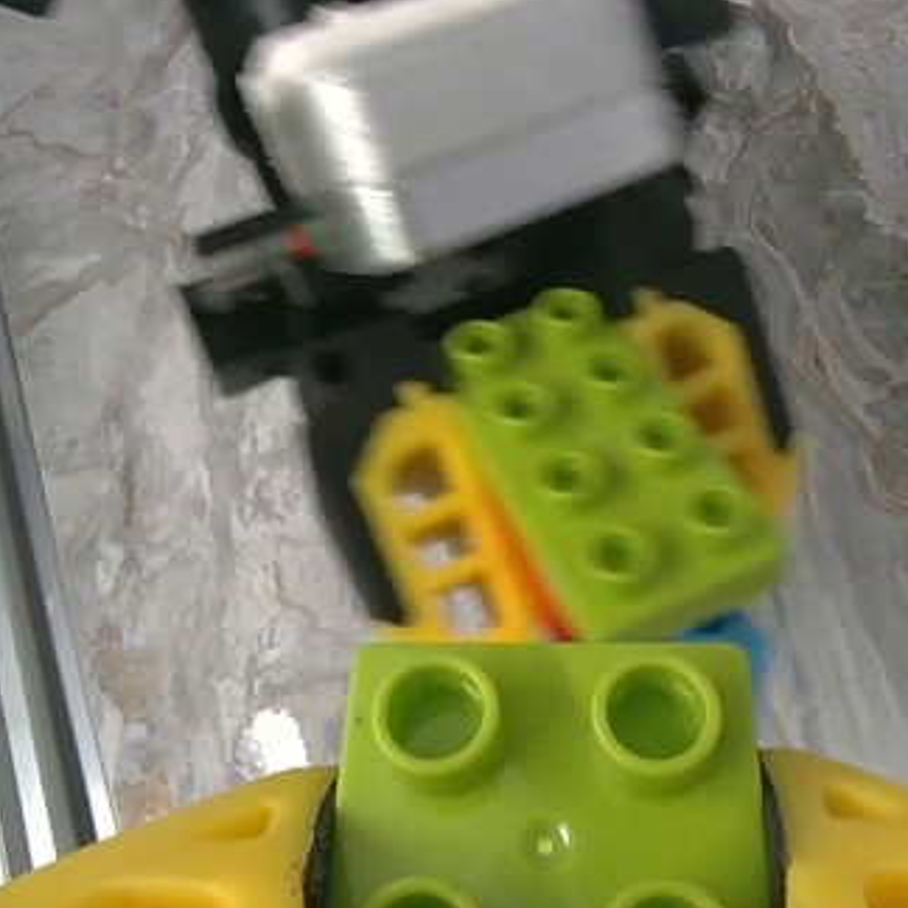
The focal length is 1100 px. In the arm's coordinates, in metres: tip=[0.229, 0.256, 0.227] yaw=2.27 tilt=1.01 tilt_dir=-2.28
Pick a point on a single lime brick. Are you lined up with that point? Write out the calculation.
Single lime brick: pixel (542, 783)
Where the gripper would land, going straight down: (543, 819)
Offset right in the picture ≈ 0.003 m
Offset up in the picture ≈ 0.000 m
Picture right, in the arm's axes = (cos(yaw), sin(yaw)) = (cos(2.27), sin(2.27)) = (-0.644, 0.765)
Picture up, in the arm's axes = (-sin(yaw), cos(yaw)) = (-0.765, -0.644)
Move = offset right · picture right + offset up · picture up = 0.003 · (-0.644, 0.765) + 0.000 · (-0.765, -0.644) = (-0.002, 0.002) m
Goal = tip + move = (0.229, 0.256) + (-0.002, 0.002) = (0.227, 0.258) m
Length of the move = √((-0.002)² + 0.002²) = 0.003 m
Lined up (within 0.02 m)? 0.003 < 0.02, so yes
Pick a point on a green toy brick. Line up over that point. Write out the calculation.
Green toy brick: pixel (598, 461)
Where the gripper would land, going straight down: (543, 819)
Offset right in the picture ≈ -0.003 m
Offset up in the picture ≈ 0.060 m
Picture right, in the arm's axes = (cos(yaw), sin(yaw)) = (cos(2.27), sin(2.27)) = (-0.644, 0.765)
Picture up, in the arm's axes = (-sin(yaw), cos(yaw)) = (-0.765, -0.644)
Move = offset right · picture right + offset up · picture up = -0.003 · (-0.644, 0.765) + 0.060 · (-0.765, -0.644) = (-0.044, -0.041) m
Goal = tip + move = (0.229, 0.256) + (-0.044, -0.041) = (0.185, 0.215) m
Length of the move = √((-0.044)² + (-0.041)²) = 0.060 m
Lined up before the move (within 0.02 m)? 0.060 ≥ 0.02, so no
